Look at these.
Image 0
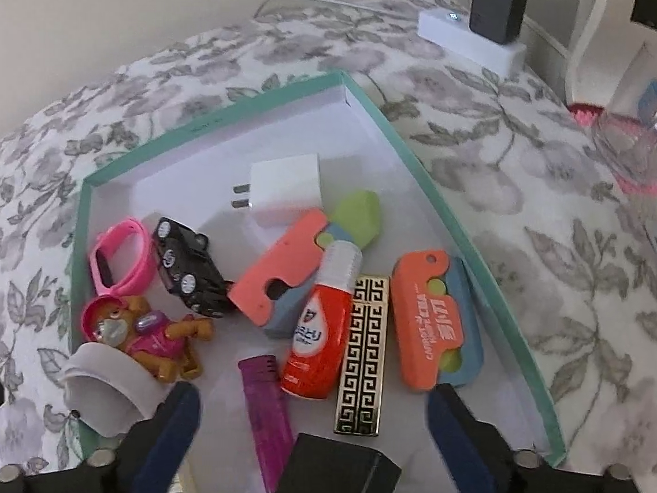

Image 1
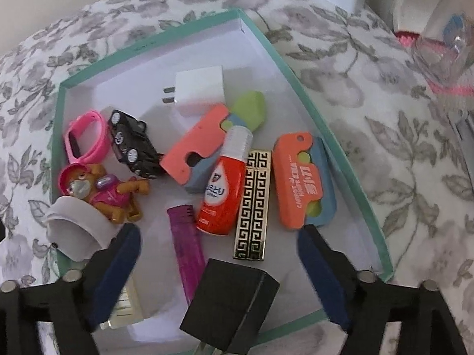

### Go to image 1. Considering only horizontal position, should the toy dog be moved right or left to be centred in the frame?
right

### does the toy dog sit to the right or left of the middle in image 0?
left

